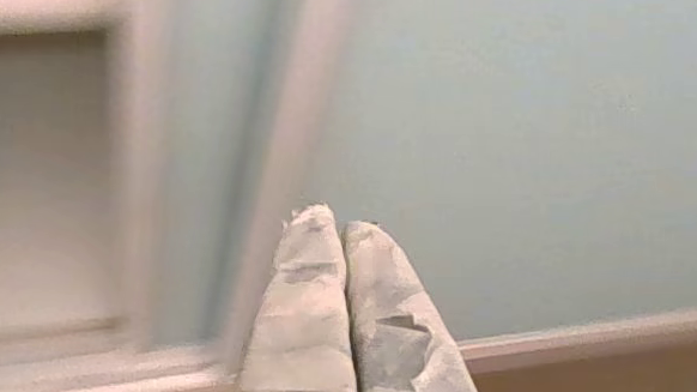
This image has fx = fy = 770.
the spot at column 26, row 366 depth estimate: 83 cm
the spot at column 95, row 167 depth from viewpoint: 101 cm
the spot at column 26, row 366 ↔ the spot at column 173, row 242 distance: 32 cm
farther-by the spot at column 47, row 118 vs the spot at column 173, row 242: 38 cm
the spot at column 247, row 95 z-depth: 53 cm
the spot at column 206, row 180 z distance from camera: 59 cm
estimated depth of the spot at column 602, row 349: 115 cm
